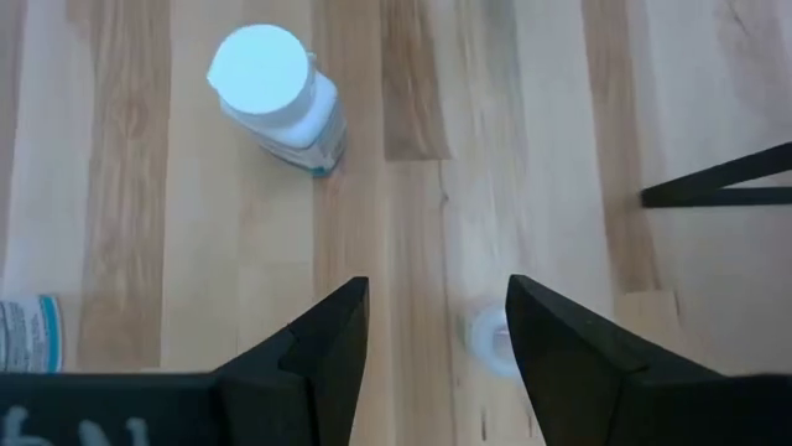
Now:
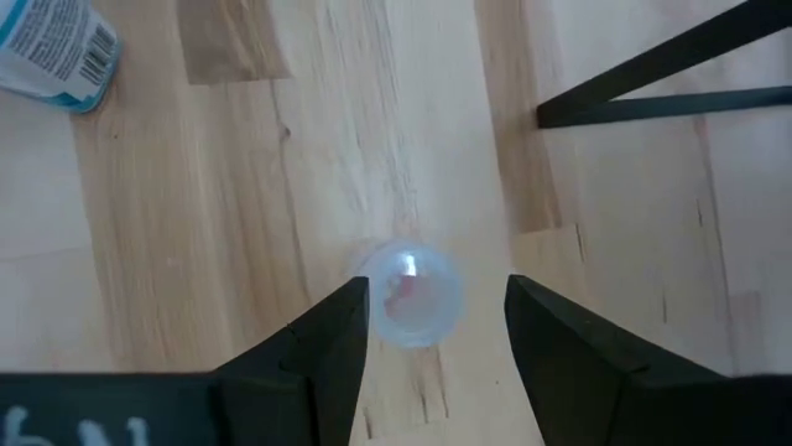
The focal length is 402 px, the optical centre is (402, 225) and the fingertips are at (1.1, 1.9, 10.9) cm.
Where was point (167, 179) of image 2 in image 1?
[364, 223]
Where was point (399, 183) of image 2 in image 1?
[523, 241]
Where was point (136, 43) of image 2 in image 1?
[355, 134]
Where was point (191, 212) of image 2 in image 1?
[376, 247]
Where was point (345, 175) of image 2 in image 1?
[484, 232]
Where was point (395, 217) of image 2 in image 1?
[518, 267]
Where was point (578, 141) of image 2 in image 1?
[680, 221]
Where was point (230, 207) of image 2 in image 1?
[402, 247]
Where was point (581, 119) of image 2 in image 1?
[683, 202]
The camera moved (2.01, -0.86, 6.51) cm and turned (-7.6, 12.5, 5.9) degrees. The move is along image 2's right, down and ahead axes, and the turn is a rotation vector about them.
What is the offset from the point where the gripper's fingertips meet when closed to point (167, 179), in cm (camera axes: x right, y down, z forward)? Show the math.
Same point in image 1: (364, 223)
Lens distortion: small
Corrected for the turn = (364, 223) rotated by (7.6, -12.5, -5.9) degrees = (269, 177)
Parallax in x = 269 - 167 = 102 px
Pixels from centre = 269 - 402 = -133 px
Depth = (focal length * move right - pixels from centre * move ahead) / parallax = (402 * 2.01 - (-133) * 6.51) / 102 = (808.02 - (-865.83)) / 102 = 1673.85 / 102 = 16.4 cm
Right of the camera = (x - centre x) * depth / focal length = (167 - 402) * 16.4 / 402 = -9.6 cm
Down from the camera = (y - centre y) * depth / focal length = (179 - 225) * 16.4 / 402 = -1.9 cm
From the fingertips = (right, down, depth) - fingertips = (-9.6, -1.9, 16.4) - (1.1, 1.9, 10.9) = (-10.7, -3.8, 5.5) cm
If I closed now, would that point be between the fingertips? no
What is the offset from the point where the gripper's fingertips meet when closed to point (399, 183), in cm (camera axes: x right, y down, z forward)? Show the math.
Same point in image 1: (523, 241)
Lens distortion: small
Corrected for the turn = (523, 241) rotated by (7.6, -12.5, -5.9) degrees = (431, 180)
Parallax in x = 431 - 399 = 32 px
Pixels from centre = 431 - 402 = 29 px
Depth = (focal length * move right - pixels from centre * move ahead) / parallax = (402 * 2.01 - 29 * 6.51) / 32 = (808.02 - 188.79) / 32 = 619.23 / 32 = 19.4 cm
Right of the camera = (x - centre x) * depth / focal length = (399 - 402) * 19.4 / 402 = -0.1 cm
Down from the camera = (y - centre y) * depth / focal length = (183 - 225) * 19.4 / 402 = -2.0 cm
From the fingertips = (right, down, depth) - fingertips = (-0.1, -2.0, 19.4) - (1.1, 1.9, 10.9) = (-1.2, -3.9, 8.5) cm
If I closed now, would that point be between the fingertips? no
